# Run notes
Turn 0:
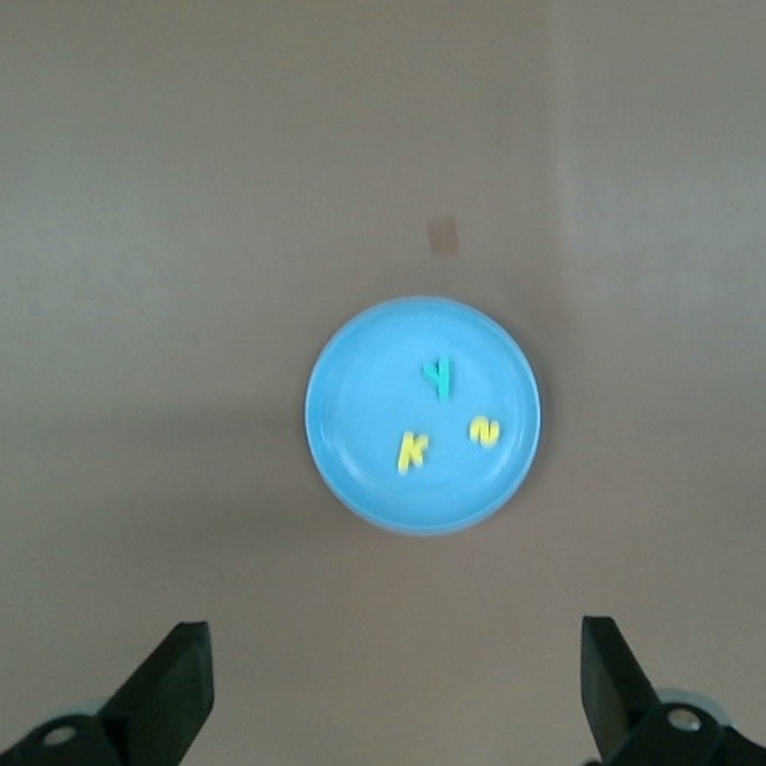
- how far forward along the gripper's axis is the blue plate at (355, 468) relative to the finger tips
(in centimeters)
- 38.4 centimetres.
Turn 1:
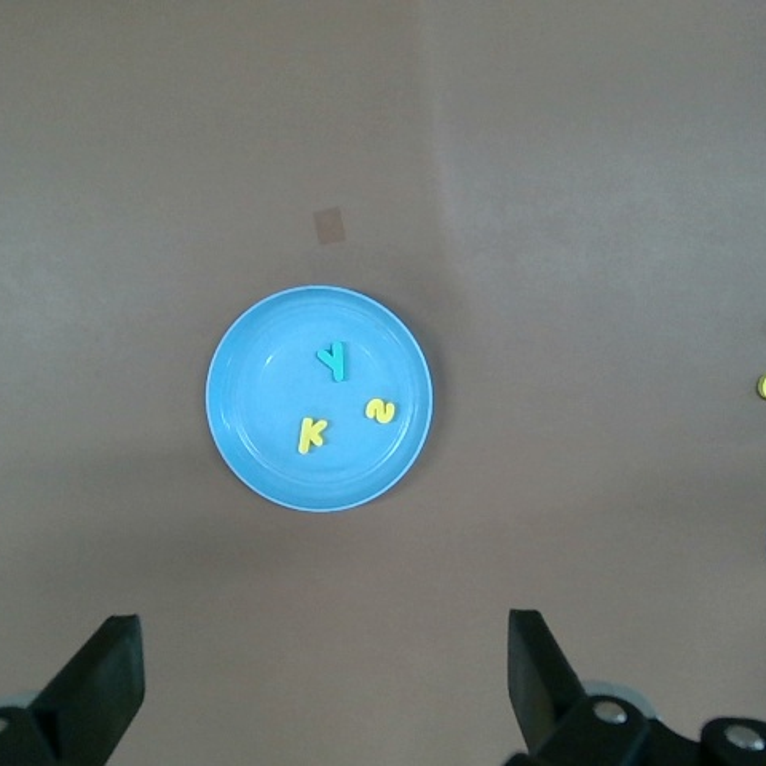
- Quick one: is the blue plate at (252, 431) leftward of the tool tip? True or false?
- True.
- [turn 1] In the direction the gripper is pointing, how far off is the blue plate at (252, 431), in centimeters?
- 39.7 centimetres.
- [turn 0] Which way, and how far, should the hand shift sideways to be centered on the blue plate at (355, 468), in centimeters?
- 6.4 centimetres to the left.
